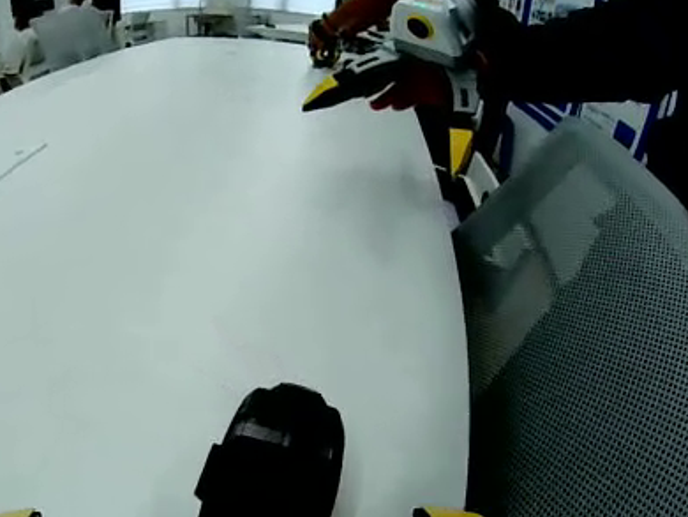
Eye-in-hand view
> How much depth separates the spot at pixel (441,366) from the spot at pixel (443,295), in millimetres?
64mm.
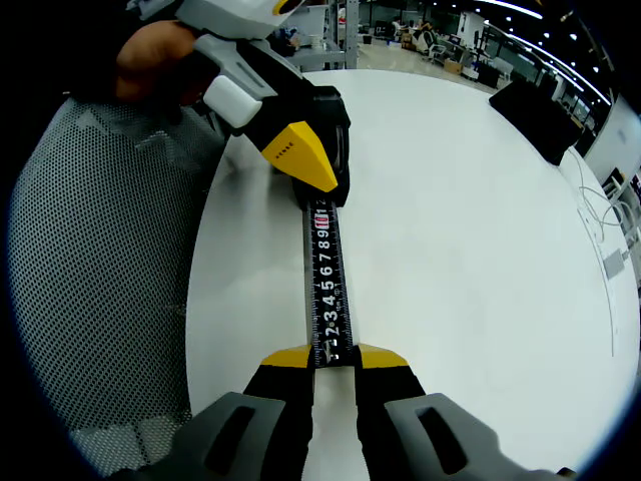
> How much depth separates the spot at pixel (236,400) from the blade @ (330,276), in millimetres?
83mm.
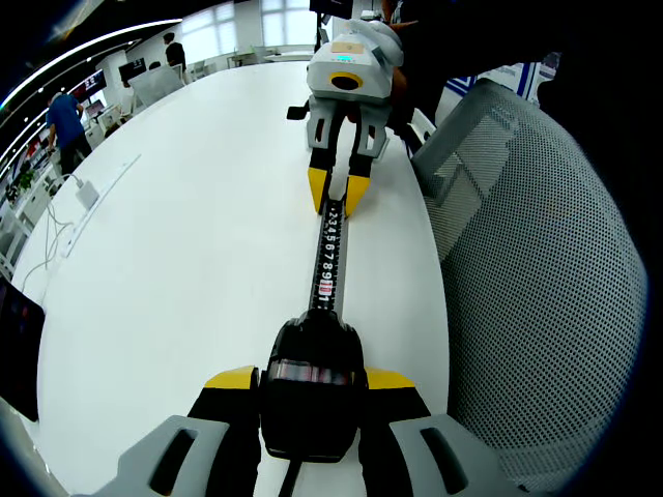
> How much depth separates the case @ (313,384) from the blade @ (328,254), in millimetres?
129mm.
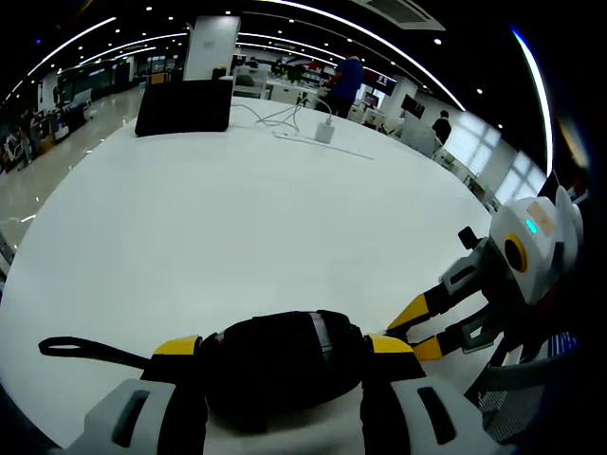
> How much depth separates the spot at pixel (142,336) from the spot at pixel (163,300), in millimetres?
26mm.
